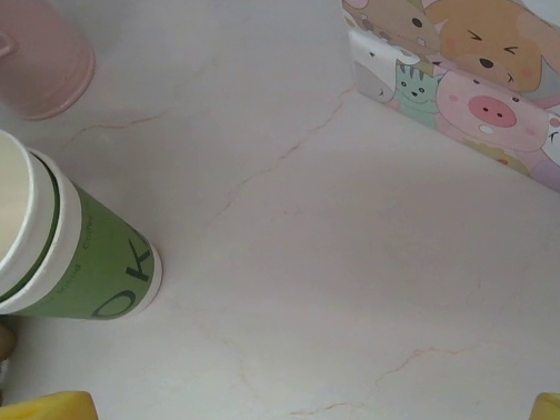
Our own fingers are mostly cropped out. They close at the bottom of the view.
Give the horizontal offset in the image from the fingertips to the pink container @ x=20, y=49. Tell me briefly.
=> About 21.7 cm left.
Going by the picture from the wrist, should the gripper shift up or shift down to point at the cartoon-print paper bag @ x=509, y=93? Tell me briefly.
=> Up in the wrist-cam view.
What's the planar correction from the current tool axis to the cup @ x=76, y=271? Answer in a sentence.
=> Move the gripper 12.2 cm left and 3.4 cm down.
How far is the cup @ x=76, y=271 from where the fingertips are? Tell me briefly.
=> My estimate: 17.9 cm.
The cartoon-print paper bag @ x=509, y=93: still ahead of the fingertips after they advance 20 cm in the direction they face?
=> No.
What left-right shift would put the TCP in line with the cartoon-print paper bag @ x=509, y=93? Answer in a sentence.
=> It comes to 10.2 cm right.
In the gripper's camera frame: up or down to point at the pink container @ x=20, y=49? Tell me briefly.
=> Up, in the camera frame.
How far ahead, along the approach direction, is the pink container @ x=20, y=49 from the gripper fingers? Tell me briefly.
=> Around 28.7 cm forward.
